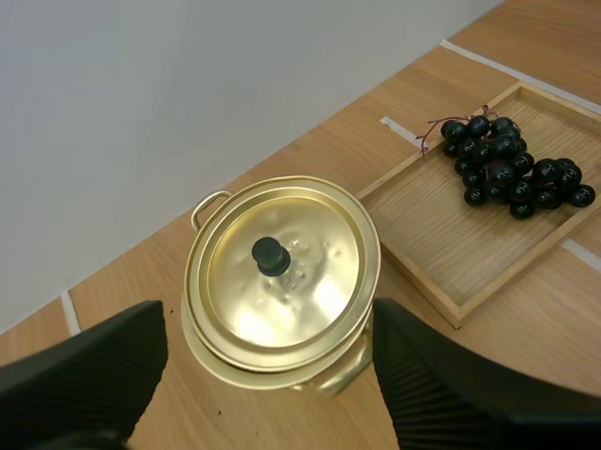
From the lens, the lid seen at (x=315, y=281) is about 0.28 m away.
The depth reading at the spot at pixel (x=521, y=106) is 0.42 m.
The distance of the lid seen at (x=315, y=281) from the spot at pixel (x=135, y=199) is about 0.25 m.
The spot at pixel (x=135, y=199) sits 0.41 m from the camera.
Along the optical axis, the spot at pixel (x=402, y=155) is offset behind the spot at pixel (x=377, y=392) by 0.13 m.
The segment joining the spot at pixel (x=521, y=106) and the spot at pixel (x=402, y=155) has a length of 0.15 m.
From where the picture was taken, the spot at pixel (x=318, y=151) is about 0.47 m away.
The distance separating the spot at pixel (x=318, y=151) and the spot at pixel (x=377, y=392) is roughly 0.29 m.
